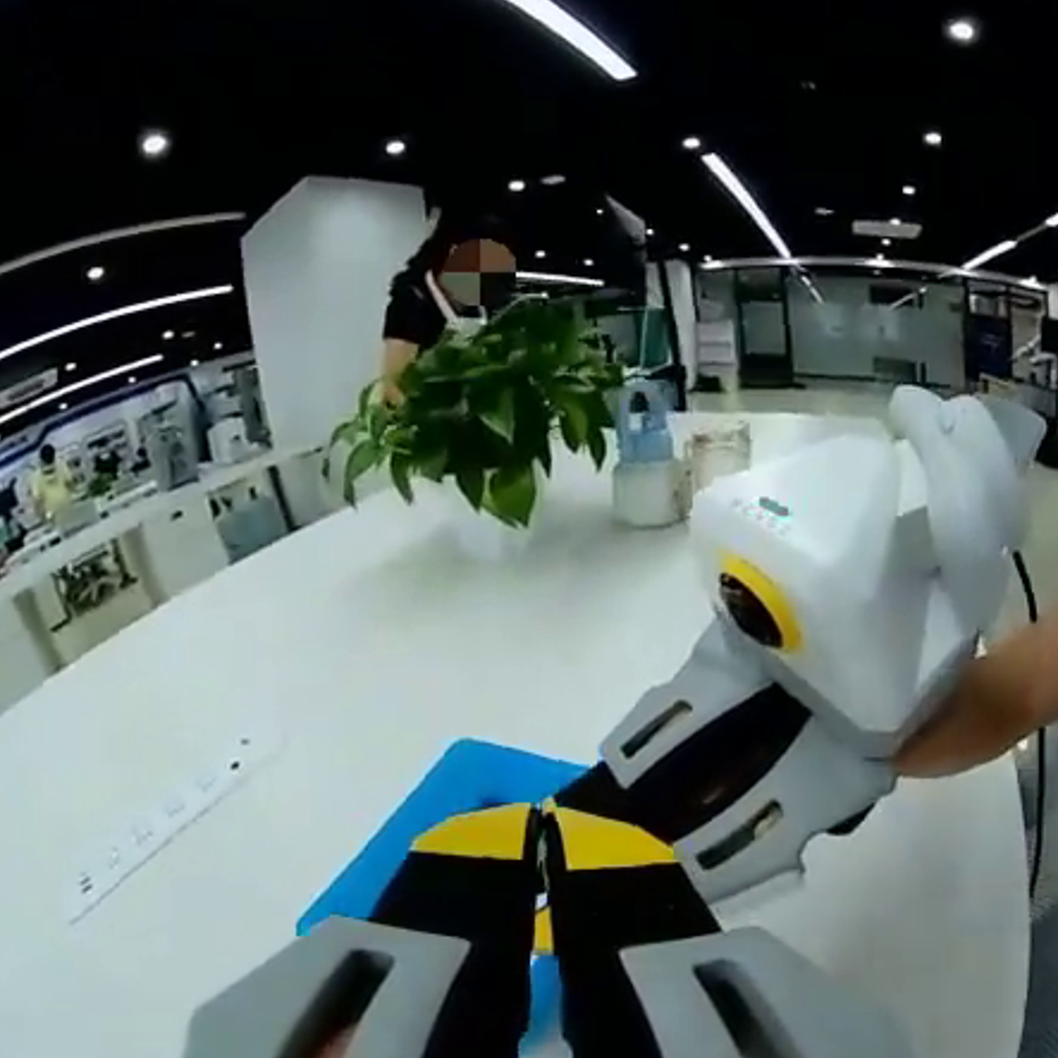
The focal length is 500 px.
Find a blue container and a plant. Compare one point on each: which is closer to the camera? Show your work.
Blue container: at (481, 777), depth ≈ 30.6 cm
Plant: at (481, 409), depth ≈ 53.1 cm
Depths: 30.6 < 53.1
Closer to the camera: blue container
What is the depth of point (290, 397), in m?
2.84
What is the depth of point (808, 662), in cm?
10.4
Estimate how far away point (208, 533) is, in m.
2.12
